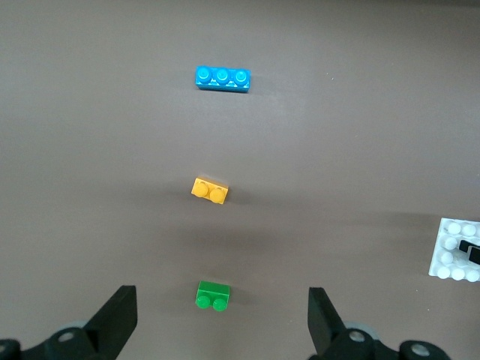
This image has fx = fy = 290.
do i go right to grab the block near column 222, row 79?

no

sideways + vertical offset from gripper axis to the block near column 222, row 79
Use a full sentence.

The in-plane displacement from the gripper axis to the block near column 222, row 79 amounts to 1.0 in to the left and 8.3 in up.

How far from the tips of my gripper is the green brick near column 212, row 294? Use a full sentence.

From the end effector fingertips to the green brick near column 212, row 294 it is 17.1 in.

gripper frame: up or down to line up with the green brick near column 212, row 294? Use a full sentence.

For pointing at the green brick near column 212, row 294, the required vertical shift in gripper coordinates is down.

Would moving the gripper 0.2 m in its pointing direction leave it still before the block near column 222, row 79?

yes

